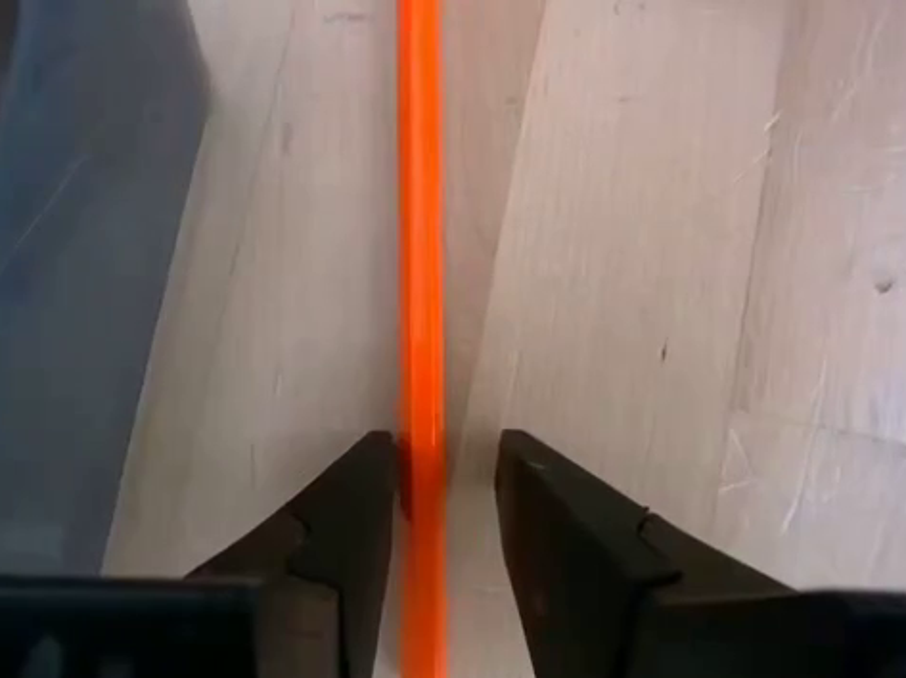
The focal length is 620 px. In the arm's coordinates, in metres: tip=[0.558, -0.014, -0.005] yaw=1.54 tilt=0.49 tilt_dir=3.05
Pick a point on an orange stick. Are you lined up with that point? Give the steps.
Orange stick: at (422, 297)
Spot straight below the gripper: (443, 457)
Error right in the picture ≈ -0.005 m
Error up in the picture ≈ 0.026 m
Picture right, in the arm's axes = (cos(yaw), sin(yaw)) = (cos(1.54), sin(1.54)) = (0.031, 1.000)
Picture up, in the arm's axes = (-sin(yaw), cos(yaw)) = (-1.000, 0.031)
Move = error right × picture right + error up × picture up = -0.005 × (0.031, 1.000) + 0.026 × (-1.000, 0.031) = (-0.026, -0.004) m
Goal = tip + move = (0.558, -0.014) + (-0.026, -0.004) = (0.532, -0.018) m
Distance to move = √((-0.026)² + (-0.004)²) = 0.026 m
Lined up (within 0.02 m)? 0.026 ≥ 0.02, so no
